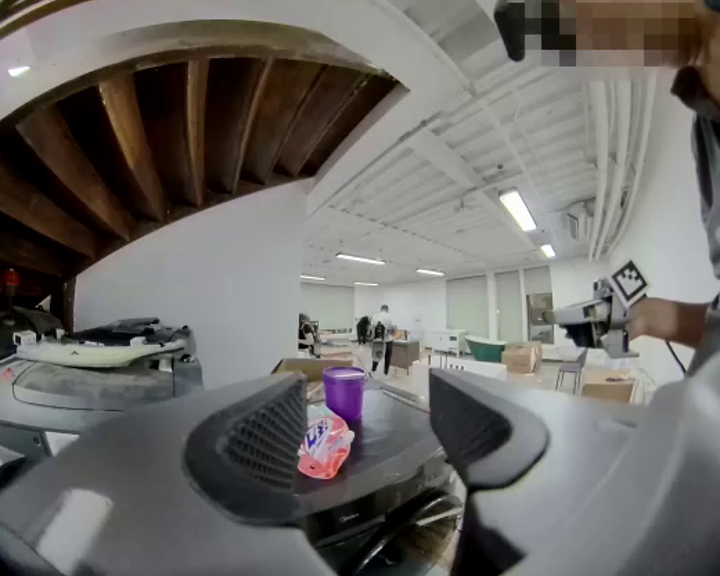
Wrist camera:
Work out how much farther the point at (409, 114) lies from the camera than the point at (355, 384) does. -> 241 mm
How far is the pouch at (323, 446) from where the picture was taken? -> 461 mm
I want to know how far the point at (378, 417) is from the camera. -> 741 mm
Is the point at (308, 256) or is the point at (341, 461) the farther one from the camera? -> the point at (308, 256)
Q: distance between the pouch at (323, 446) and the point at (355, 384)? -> 286 mm
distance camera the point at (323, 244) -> 4154 mm
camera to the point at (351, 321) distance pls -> 6606 mm
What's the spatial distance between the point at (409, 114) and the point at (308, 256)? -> 3903 mm
